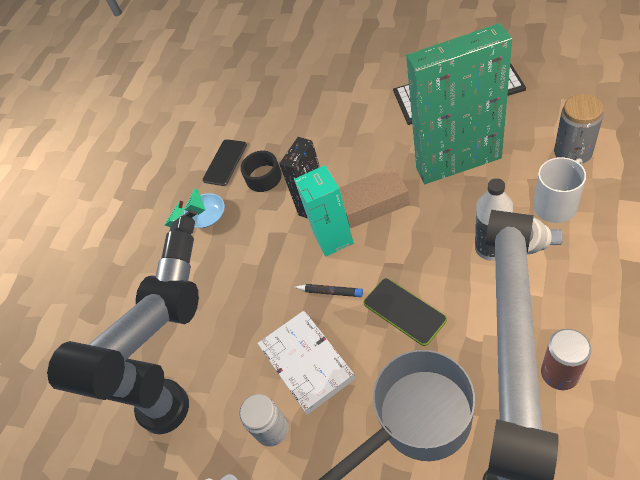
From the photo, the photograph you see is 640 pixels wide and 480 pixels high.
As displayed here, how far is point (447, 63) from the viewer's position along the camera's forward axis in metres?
1.109

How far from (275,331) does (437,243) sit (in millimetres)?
392

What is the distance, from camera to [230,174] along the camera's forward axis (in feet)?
4.922

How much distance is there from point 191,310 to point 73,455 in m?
0.390

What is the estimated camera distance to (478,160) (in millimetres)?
1358

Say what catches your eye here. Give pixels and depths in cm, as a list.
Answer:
- box (374, 196): 131.8 cm
- marker (331, 290): 124.9 cm

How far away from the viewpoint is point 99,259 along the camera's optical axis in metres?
1.438

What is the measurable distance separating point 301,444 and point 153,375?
297mm

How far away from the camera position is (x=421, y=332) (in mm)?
1169

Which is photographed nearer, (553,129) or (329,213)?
(329,213)

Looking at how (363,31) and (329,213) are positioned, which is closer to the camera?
(329,213)

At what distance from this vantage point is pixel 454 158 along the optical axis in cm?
133.0

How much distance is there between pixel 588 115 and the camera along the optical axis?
47.82 inches

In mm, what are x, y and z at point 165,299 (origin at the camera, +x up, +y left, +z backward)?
(-105, 272, -1056)

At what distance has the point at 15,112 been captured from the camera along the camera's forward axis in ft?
5.982

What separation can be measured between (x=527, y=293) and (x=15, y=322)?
116.2cm

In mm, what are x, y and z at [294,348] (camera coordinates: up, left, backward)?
(-214, 50, -1182)
